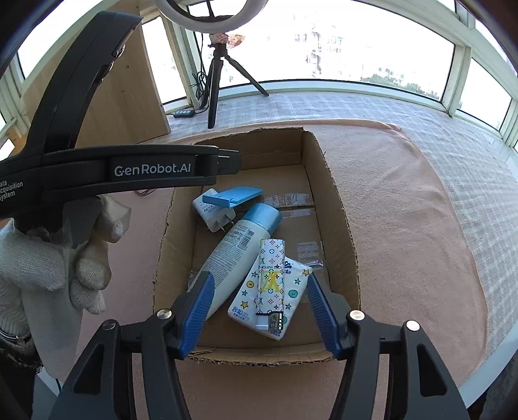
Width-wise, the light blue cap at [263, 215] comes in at 3.6 cm.
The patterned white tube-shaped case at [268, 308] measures 2.2 cm across.
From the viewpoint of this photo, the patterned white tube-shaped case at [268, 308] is 15.3 cm away.
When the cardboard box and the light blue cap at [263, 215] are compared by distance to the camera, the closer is the light blue cap.
